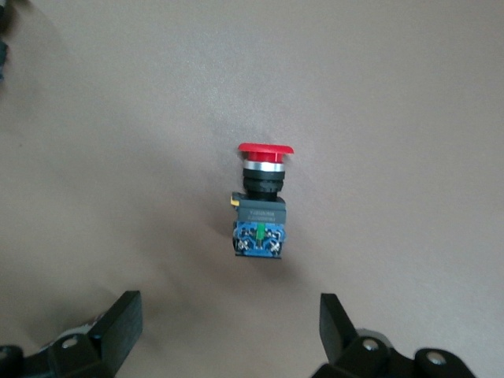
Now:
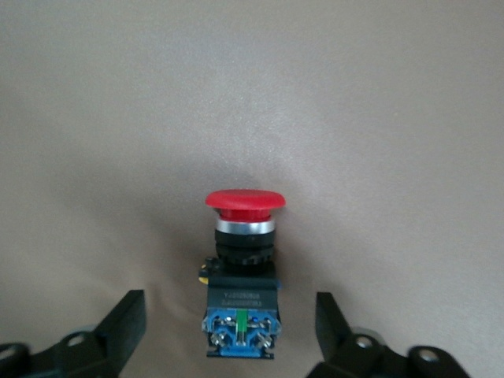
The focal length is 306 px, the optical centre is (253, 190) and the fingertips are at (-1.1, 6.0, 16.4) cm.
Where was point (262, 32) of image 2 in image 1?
[280, 29]
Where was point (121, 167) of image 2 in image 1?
[172, 122]
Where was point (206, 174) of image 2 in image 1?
[234, 131]
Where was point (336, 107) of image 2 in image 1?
[331, 89]
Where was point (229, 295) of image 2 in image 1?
[253, 212]
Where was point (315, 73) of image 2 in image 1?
[317, 62]
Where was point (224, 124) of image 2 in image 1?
[250, 96]
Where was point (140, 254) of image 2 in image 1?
[184, 189]
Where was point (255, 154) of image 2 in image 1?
[271, 119]
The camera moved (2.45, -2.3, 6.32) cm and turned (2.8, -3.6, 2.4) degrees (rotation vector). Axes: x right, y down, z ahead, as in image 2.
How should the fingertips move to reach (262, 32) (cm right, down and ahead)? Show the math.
In image 1: (280, 29)
Lens distortion: small
Without the rotation = (280, 29) rotated by (-2.8, 3.6, -2.4) degrees = (292, 45)
Parallax in x = 292 − 262 = 30 px
Pixels from centre = 292 − 253 = 39 px
Depth = (focal length × move right − pixels from centre × move ahead) ÷ parallax = (306 × 2.45 − 39 × 6.32) ÷ 30 = (749.7 − 246.48) ÷ 30 = 503.22 ÷ 30 = 16.8 cm
Right of the camera = (x − centre x) × depth ÷ focal length = (262 − 253) × 16.8 ÷ 306 = 0.5 cm
Down from the camera = (y − centre y) × depth ÷ focal length = (32 − 190) × 16.8 ÷ 306 = -8.7 cm
Offset = (right, down, depth) − fingertips = (0.5, -8.7, 16.8) − (-1.1, 6.0, 16.4) = (1.6, -14.7, 0.4) cm
If I closed now, would that point be between the fingertips? no
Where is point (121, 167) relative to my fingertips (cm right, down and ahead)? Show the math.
In image 1: (172, 122)
Lens distortion: small
Without the rotation = (172, 122) rotated by (-2.8, 3.6, -2.4) degrees = (191, 141)
Parallax in x = 191 − 121 = 70 px
Pixels from centre = 191 − 253 = -62 px
Depth = (focal length × move right − pixels from centre × move ahead) ÷ parallax = (306 × 2.45 − (-62) × 6.32) ÷ 70 = (749.7 − (-391.84)) ÷ 70 = 1141.54 ÷ 70 = 16.3 cm
Right of the camera = (x − centre x) × depth ÷ focal length = (121 − 253) × 16.3 ÷ 306 = -7.0 cm
Down from the camera = (y − centre y) × depth ÷ focal length = (167 − 190) × 16.3 ÷ 306 = -1.2 cm
Offset = (right, down, depth) − fingertips = (-7.0, -1.2, 16.3) − (-1.1, 6.0, 16.4) = (-5.9, -7.2, -0.1) cm
If I closed now, would that point be between the fingertips? no
